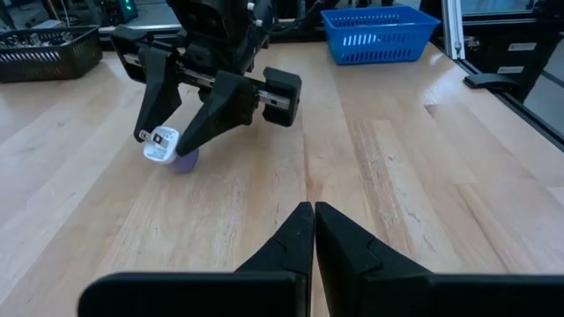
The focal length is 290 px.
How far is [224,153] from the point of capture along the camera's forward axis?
0.275 meters

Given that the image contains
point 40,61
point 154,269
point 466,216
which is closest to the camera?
point 154,269

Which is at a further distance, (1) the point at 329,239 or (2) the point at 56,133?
(2) the point at 56,133

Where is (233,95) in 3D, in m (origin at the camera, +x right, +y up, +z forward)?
(-0.043, 0.055, 0.239)

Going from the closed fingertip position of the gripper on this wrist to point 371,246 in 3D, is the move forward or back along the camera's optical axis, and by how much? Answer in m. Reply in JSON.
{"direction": "back", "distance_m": 0.040}

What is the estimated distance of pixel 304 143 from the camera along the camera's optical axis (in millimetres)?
282

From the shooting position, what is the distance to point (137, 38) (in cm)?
25.3

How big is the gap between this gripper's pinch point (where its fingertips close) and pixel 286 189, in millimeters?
125

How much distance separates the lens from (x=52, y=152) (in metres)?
0.290

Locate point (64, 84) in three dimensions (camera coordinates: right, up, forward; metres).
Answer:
(-0.332, 0.117, 0.427)

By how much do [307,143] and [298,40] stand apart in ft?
1.028

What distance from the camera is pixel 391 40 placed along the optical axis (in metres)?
0.404

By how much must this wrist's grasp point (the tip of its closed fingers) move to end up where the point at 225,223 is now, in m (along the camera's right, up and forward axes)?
(-0.054, -0.026, 0.100)

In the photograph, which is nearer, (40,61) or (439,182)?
(439,182)

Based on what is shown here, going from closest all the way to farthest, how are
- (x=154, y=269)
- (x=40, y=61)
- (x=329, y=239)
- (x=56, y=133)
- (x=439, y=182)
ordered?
(x=329, y=239) < (x=154, y=269) < (x=439, y=182) < (x=56, y=133) < (x=40, y=61)

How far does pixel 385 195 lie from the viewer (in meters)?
0.224

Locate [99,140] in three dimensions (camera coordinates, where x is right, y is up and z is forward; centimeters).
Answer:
(-19.8, 2.3, 30.4)

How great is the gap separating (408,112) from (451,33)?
0.222 meters

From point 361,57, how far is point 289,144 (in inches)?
8.86

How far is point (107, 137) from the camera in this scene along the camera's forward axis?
12.10 inches

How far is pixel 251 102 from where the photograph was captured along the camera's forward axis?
9.88 inches

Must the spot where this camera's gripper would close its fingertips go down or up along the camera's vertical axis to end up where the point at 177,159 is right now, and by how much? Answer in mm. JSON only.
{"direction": "up", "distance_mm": 21}

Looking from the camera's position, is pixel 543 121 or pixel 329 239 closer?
pixel 329 239

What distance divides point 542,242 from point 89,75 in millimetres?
581

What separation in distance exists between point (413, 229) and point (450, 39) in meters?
0.376

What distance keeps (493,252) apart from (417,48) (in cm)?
32.9

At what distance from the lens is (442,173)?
9.44 inches
